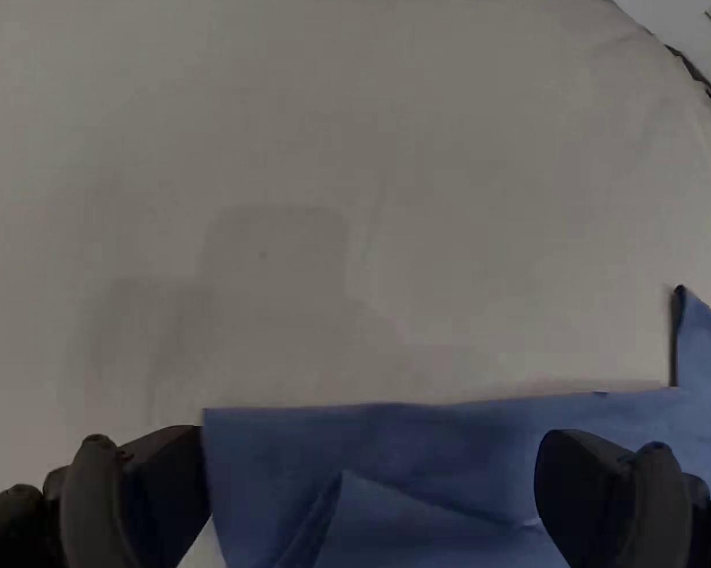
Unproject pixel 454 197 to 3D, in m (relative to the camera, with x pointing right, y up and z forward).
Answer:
(0.043, 0.038, 0.135)

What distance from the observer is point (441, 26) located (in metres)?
0.181

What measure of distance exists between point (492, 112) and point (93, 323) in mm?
216

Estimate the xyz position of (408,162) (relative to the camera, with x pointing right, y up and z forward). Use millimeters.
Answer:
(23, 54, 136)

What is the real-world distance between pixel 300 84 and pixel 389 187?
0.238 ft

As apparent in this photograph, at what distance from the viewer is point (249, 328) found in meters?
0.106

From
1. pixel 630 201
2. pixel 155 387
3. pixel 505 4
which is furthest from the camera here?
pixel 505 4

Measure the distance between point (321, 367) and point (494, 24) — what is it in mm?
293

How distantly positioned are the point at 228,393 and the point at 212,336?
0.020 m

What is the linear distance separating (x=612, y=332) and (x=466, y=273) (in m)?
0.092

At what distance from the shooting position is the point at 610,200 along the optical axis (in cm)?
15.9

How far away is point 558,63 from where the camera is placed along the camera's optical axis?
0.202 meters

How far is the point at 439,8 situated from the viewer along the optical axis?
0.627 feet

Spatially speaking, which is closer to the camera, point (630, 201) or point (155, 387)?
point (155, 387)

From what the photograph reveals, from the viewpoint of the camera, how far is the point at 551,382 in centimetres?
11.8

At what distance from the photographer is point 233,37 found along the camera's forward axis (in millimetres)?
146

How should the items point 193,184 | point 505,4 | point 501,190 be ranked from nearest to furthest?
point 193,184 → point 501,190 → point 505,4

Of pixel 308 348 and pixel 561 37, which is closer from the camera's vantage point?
pixel 308 348

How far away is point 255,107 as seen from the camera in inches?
5.22

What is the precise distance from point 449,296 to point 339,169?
0.222 feet

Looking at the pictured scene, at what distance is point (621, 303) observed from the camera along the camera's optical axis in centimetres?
13.8

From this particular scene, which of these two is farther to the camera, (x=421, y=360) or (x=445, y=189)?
(x=445, y=189)

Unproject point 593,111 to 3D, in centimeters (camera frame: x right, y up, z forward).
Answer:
(18.7, 13.9, 18.9)
